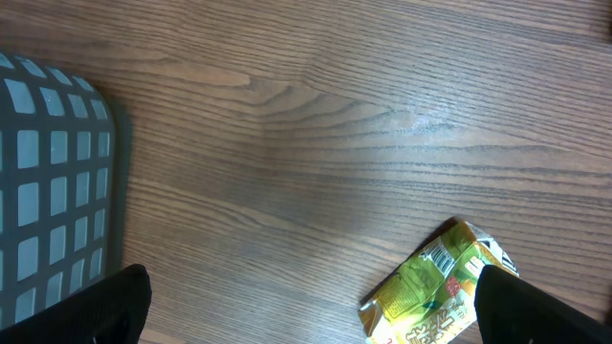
Work out how far the point at (430,197) is from the camera's viewpoint. I need it in centimetres. Round it.
Answer:
~29 centimetres
Work out how far the point at (260,136) is from the camera's viewpoint. I need it in centimetres. Round it.
Answer:
~30 centimetres
Work out how far the point at (126,47) is from the camera's viewpoint. I need it in centimetres. Round it.
Answer:
~30 centimetres
Work out how far the point at (264,251) is from the camera's viewpoint. I need it in centimetres. Round it.
Answer:
~31 centimetres
Work out how far the point at (27,141) is from the camera's viewpoint. I need it in centimetres. Round it.
Answer:
~19 centimetres
Work out how far the point at (269,226) is from the camera's viewpoint. I need it in centimetres. Round it.
Answer:
~31 centimetres
depth of the point at (491,248)
I need it in centimetres. Round it.
Answer:
~24 centimetres
